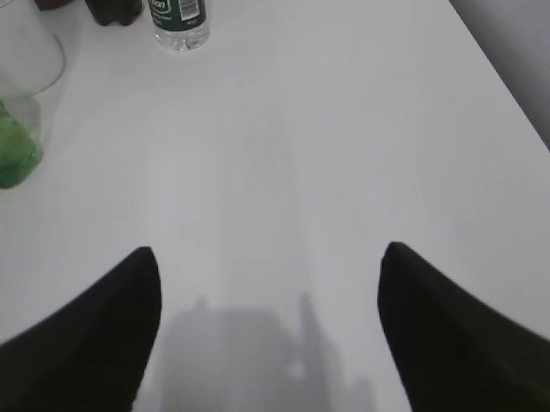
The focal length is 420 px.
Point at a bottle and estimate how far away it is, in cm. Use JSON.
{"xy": [180, 21], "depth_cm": 39.5}
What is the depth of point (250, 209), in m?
0.31
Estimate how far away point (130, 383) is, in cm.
9.8
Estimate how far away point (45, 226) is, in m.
0.31
